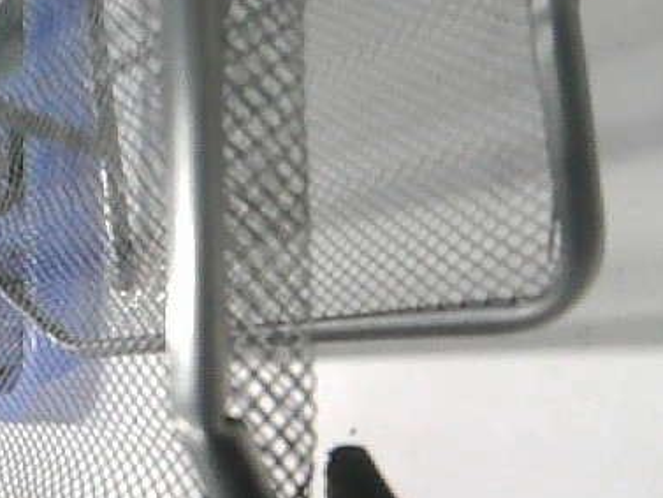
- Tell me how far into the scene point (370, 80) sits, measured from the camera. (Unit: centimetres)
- Close to 23.3 centimetres.
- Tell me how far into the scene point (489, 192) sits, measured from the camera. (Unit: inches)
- Around 8.2 inches.
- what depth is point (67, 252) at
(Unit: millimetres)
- It's about 244 millimetres away.
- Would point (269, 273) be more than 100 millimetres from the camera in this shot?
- Nope
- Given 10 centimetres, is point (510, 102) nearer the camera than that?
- Nope
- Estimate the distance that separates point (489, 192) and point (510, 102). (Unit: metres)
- About 0.021 metres.
